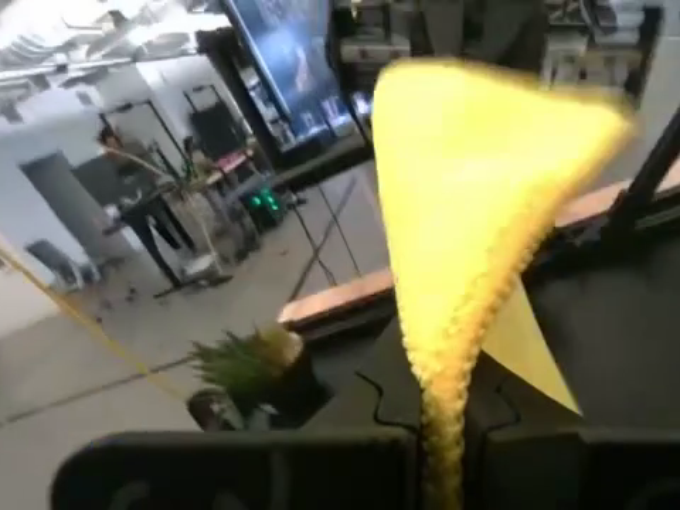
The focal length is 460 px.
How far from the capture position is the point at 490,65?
0.24 m

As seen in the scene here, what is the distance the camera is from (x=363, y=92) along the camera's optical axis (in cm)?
30.5

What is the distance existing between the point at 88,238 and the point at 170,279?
1.24 m

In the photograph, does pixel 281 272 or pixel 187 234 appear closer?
pixel 281 272

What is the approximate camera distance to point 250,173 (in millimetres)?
4903

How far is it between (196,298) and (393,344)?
4.35m

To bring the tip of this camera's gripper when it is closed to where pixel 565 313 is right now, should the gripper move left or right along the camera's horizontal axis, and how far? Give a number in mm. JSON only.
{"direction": "right", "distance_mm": 215}

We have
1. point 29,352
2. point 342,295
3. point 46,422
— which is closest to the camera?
point 342,295

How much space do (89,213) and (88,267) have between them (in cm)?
61.6

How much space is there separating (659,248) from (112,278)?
18.948ft

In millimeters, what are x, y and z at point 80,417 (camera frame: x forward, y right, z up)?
(3132, -1704, -1070)

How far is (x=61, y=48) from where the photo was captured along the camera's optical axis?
448.5cm

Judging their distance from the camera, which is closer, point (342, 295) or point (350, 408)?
point (350, 408)

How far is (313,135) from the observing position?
1.23 m

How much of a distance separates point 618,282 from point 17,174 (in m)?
5.78

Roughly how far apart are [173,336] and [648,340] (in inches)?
143.49

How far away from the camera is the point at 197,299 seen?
4154mm

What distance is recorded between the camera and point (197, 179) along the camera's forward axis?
15.676 feet

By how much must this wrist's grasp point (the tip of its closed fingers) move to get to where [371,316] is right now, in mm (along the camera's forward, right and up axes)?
(523, 26, -65)

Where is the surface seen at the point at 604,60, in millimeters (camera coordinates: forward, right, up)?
(239, 145, 107)

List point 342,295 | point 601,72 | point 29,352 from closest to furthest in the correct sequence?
point 601,72 < point 342,295 < point 29,352

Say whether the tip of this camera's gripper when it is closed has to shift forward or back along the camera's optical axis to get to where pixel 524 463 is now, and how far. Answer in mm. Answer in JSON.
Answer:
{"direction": "back", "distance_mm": 61}

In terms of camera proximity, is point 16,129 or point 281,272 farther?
point 16,129

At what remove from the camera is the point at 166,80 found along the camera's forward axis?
15.790 feet

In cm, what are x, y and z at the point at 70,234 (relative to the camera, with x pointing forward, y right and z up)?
(517.6, -290.2, 22.1)

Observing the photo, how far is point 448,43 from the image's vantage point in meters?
0.24

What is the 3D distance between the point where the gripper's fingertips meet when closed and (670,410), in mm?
314
